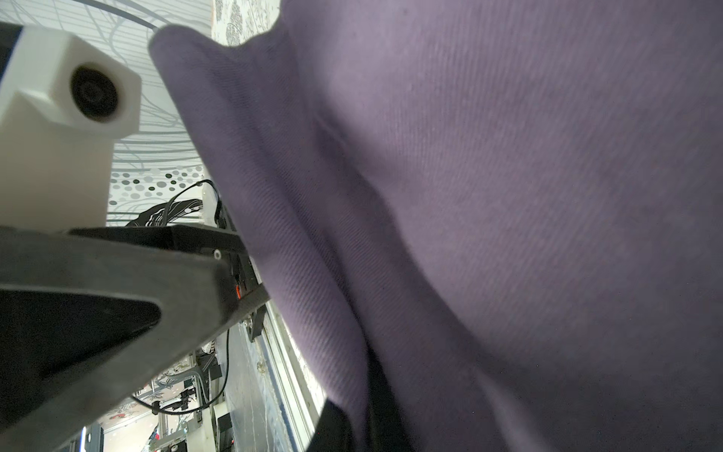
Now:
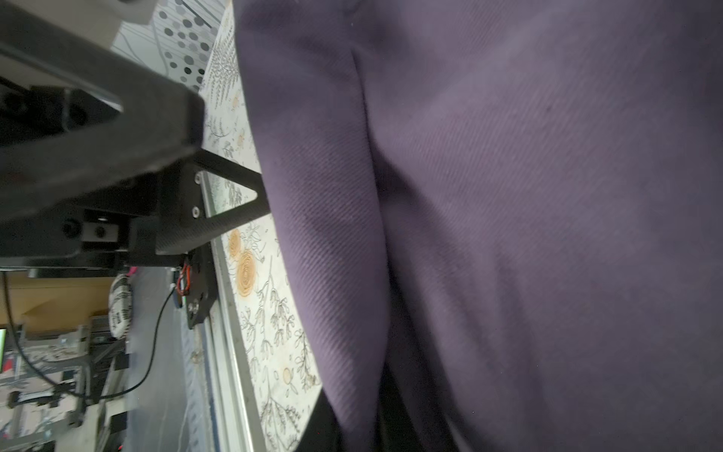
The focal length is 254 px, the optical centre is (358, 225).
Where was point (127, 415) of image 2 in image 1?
[229, 415]
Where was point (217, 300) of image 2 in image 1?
[266, 312]
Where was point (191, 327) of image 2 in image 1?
[252, 340]
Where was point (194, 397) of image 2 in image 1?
[268, 402]
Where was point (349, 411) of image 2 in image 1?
moved
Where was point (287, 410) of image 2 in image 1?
hidden
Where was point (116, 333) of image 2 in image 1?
[206, 350]
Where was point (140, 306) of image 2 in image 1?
hidden
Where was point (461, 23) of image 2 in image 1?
out of view
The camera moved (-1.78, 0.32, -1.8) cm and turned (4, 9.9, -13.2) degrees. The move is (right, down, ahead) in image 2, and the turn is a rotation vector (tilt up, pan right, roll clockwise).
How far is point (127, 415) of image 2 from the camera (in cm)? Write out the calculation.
Match in image 1: (229, 415)
Lens distortion: small, but non-square pixels can throw off triangulation
Depth by eye ≈ 53.4 cm
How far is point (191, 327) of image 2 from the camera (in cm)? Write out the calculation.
Match in image 1: (252, 340)
Lens distortion: small, but non-square pixels can throw off triangulation
Depth by eye ≈ 28.5 cm
